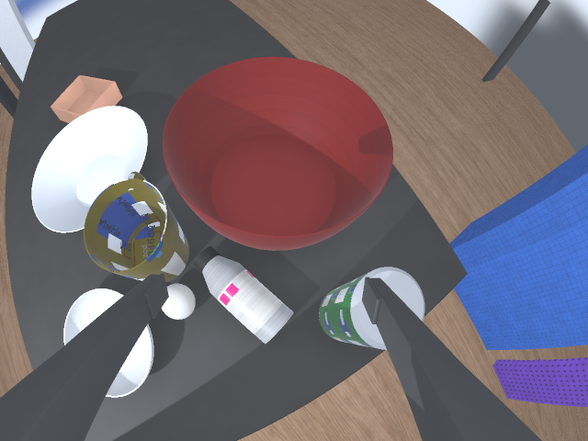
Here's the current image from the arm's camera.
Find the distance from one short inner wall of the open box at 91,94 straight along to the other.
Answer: 11 centimeters
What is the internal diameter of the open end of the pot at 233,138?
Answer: 22 centimeters
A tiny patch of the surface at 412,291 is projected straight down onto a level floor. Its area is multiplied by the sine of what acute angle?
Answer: 90 deg
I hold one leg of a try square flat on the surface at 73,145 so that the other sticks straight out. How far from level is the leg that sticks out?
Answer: 47 deg
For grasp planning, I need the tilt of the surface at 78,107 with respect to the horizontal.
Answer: 1 deg
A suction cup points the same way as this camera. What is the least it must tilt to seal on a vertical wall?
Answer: 68 deg
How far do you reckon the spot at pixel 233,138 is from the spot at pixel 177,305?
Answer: 23 centimeters
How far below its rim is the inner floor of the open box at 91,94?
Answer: 4 centimeters
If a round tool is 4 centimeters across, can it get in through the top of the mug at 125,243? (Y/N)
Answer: Y
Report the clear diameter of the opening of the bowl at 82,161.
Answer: 20 centimeters
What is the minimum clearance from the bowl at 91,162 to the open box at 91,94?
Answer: 2 centimeters
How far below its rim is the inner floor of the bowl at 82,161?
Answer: 5 centimeters
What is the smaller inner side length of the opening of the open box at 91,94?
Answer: 8 centimeters
